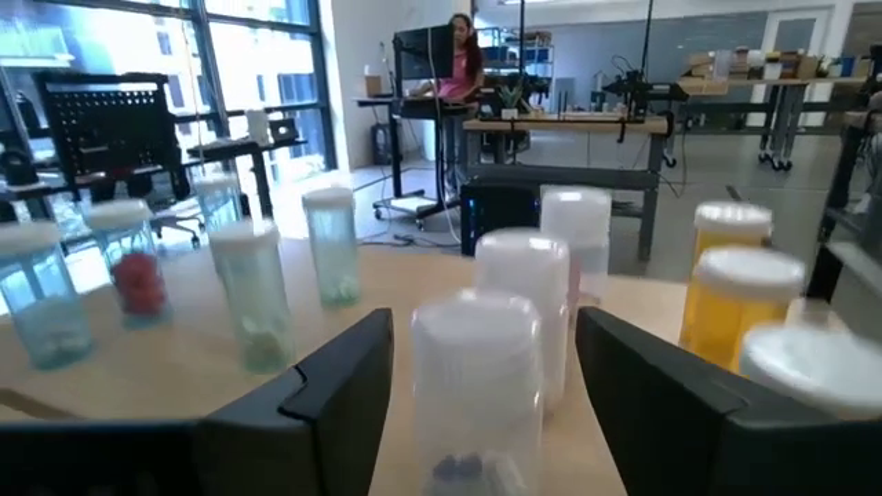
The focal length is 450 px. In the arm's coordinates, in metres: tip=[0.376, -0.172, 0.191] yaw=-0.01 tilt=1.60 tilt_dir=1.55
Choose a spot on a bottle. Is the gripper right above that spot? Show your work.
Bottle: at (47, 314)
Where the gripper would land: (493, 324)
Gap right in the picture: about -0.190 m
Gap up in the picture: about 0.077 m
Picture right, in the arm's axes = (cos(yaw), sin(yaw)) = (cos(-0.01), sin(-0.01)) = (1.000, -0.010)
Picture up, in the arm's axes = (-sin(yaw), cos(yaw)) = (0.010, 1.000)
Move = gap right * picture right + gap up * picture up = -0.190 * (1.000, -0.010) + 0.077 * (0.010, 1.000) = (-0.189, 0.079) m
New position = tip + move = (0.376, -0.172) + (-0.189, 0.079) = (0.187, -0.093) m
Distance to move = sqrt((-0.189)^2 + 0.079^2) = 0.205 m
Lined up (within 0.02 m)? 0.205 >= 0.02, so no
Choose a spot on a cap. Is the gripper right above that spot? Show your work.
Cap: at (749, 273)
Where the gripper would land: (493, 324)
Gap right in the picture: about 0.073 m
Gap up in the picture: about 0.017 m
Picture right, in the arm's axes = (cos(yaw), sin(yaw)) = (cos(-0.01), sin(-0.01)) = (1.000, -0.010)
Picture up, in the arm's axes = (-sin(yaw), cos(yaw)) = (0.010, 1.000)
Move = gap right * picture right + gap up * picture up = 0.073 * (1.000, -0.010) + 0.017 * (0.010, 1.000) = (0.073, 0.016) m
New position = tip + move = (0.376, -0.172) + (0.073, 0.016) = (0.449, -0.156) m
Distance to move = sqrt(0.073^2 + 0.016^2) = 0.075 m
Lined up (within 0.02 m)? 0.075 >= 0.02, so no
